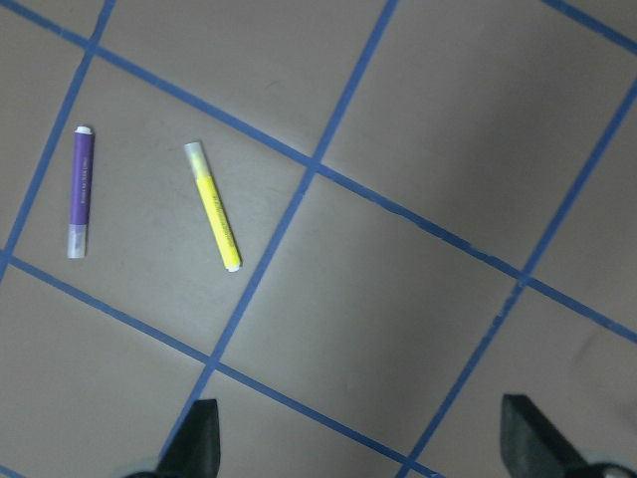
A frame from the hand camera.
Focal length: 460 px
Quick check: how far is the point at <237, 33> from the point at <242, 137>? (in centimeters) Just the number.
Answer:
9.8
How far does the point at <507, 218> lie from the point of view of this shot? (in centimeters) Just the number.
Answer:
46.3
How far does the point at <494, 288> sit from the point at <381, 79>? (in centimeters) Just the number.
Answer:
23.9
From the camera's point of view, is the point at <242, 137> more than 80 cm away? Answer yes or no.
Answer:
No.
For the log: distance between the point at <507, 218> and the point at <130, 20>? (in centimeters) Just the number.
Answer:
41.6
